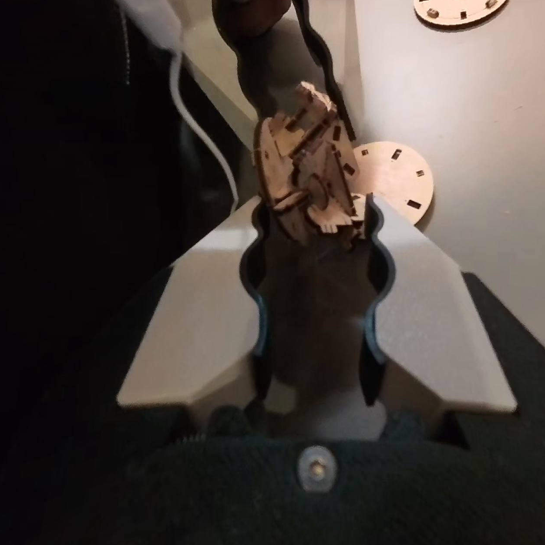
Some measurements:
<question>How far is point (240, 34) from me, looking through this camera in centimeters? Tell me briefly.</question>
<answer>Roughly 20.5 centimetres from the viewpoint.</answer>
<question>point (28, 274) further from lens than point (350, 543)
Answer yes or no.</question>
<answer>yes</answer>
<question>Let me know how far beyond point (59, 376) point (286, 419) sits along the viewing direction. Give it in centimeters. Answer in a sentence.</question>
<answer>Point (286, 419) sits 8.2 centimetres further back.</answer>
